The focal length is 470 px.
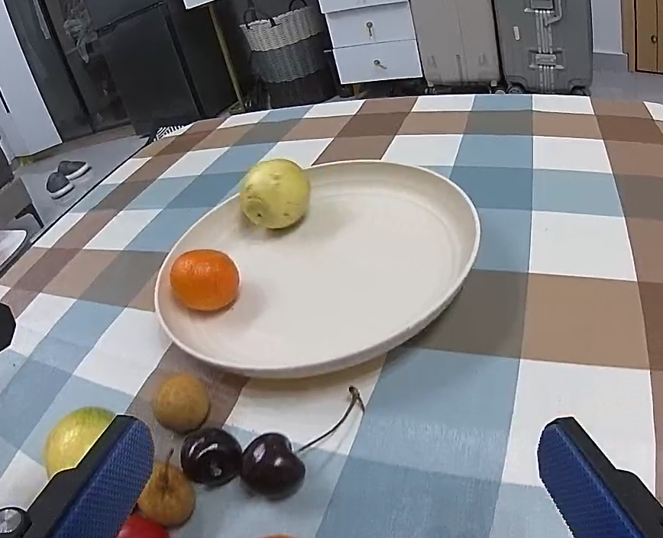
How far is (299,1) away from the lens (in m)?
2.09

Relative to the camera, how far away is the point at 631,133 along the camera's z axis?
1.322 feet

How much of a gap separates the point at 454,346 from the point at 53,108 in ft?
11.92

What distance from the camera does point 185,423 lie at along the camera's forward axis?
0.761 feet

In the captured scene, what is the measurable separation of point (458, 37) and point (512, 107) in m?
1.51

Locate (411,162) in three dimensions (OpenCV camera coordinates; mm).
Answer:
(75, -102, 433)

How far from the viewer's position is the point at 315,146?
1.670ft

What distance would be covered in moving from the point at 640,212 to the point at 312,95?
211.9 centimetres

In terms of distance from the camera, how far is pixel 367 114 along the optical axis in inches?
21.89

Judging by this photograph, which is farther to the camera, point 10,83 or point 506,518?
point 10,83

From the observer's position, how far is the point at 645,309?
23.4cm

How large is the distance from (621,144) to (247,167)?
39.4 centimetres

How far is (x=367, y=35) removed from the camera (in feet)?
6.22

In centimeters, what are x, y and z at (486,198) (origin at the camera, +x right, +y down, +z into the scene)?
(12.3, -5.7, 35.7)

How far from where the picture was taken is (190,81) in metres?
2.27

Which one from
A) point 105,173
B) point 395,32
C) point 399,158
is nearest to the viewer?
point 399,158

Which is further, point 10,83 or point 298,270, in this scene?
point 10,83

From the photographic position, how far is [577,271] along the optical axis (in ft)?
0.90

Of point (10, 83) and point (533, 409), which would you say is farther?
point (10, 83)

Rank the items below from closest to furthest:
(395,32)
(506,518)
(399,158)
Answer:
(506,518) < (399,158) < (395,32)

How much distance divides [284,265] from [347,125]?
266mm

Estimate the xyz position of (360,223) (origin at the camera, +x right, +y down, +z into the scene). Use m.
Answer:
(0.022, -0.035, 0.360)

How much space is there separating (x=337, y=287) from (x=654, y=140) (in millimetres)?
364
